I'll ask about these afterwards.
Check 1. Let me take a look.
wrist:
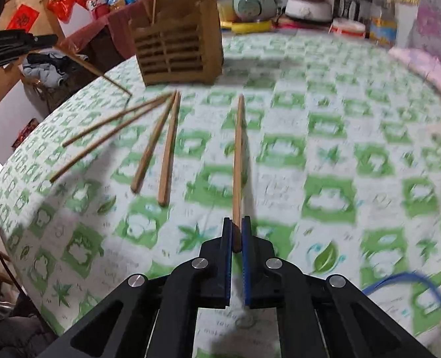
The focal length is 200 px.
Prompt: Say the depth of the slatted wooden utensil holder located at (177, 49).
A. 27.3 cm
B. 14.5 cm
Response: A.

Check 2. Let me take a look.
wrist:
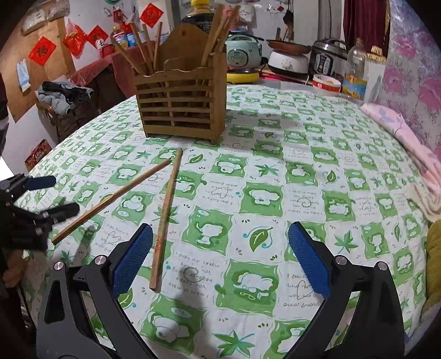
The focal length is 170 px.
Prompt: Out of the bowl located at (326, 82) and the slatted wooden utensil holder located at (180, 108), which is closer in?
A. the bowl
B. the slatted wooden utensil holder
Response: B.

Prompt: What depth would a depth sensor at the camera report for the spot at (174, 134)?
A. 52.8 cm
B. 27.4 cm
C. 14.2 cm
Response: B.

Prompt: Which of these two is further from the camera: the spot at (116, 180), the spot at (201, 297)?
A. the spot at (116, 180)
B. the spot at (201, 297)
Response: A.

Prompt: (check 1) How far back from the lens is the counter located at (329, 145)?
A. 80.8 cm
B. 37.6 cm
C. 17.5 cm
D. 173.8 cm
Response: C.

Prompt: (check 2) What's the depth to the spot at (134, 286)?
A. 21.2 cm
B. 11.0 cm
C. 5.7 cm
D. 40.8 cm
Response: B.

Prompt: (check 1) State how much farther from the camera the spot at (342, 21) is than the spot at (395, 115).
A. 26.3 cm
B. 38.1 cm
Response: A.

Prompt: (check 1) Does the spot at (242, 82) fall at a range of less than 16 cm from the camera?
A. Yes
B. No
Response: B.

